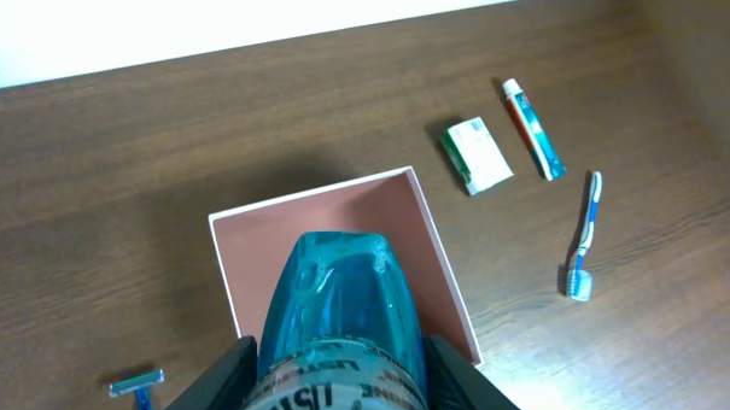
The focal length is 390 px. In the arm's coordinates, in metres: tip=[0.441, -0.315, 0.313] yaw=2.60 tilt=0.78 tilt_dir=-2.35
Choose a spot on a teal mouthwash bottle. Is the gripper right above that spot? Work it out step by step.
Teal mouthwash bottle: at (342, 316)
Going straight down, the gripper lands at: (340, 356)
Offset right in the picture ≈ -0.003 m
Offset up in the picture ≈ 0.009 m
Picture right, in the arm's axes = (cos(yaw), sin(yaw)) = (cos(2.60), sin(2.60)) = (-0.857, 0.516)
Picture up, in the arm's axes = (-sin(yaw), cos(yaw)) = (-0.516, -0.857)
Move = offset right × picture right + offset up × picture up = -0.003 × (-0.857, 0.516) + 0.009 × (-0.516, -0.857) = (-0.002, -0.009) m
Goal = tip + move = (0.441, -0.315) + (-0.002, -0.009) = (0.439, -0.324) m
Length of the move = √((-0.002)² + (-0.009)²) = 0.009 m
Lined up (within 0.02 m)? 0.009 < 0.02, so yes
